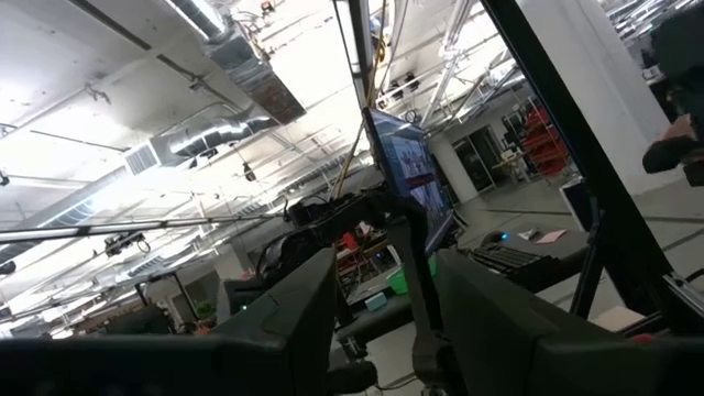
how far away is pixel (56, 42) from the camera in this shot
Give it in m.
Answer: 2.21 meters.
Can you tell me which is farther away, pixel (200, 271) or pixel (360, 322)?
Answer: Pixel (200, 271).
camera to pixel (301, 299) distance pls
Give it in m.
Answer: 0.07 meters.
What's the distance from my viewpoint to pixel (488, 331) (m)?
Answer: 0.07 meters.
